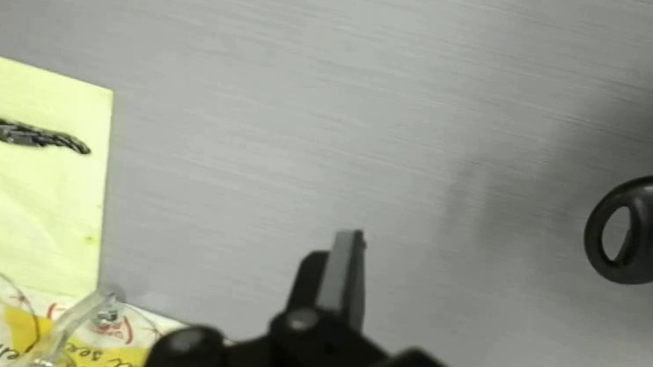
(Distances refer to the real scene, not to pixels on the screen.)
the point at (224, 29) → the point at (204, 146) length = 4.6 in.
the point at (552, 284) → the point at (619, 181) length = 4.7 in.
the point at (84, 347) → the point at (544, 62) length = 21.4 in.
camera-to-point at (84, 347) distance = 28.1 in.
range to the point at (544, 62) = 20.3 in.
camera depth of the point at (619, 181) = 20.9 in.
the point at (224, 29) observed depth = 23.5 in.
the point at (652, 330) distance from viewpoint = 22.4 in.
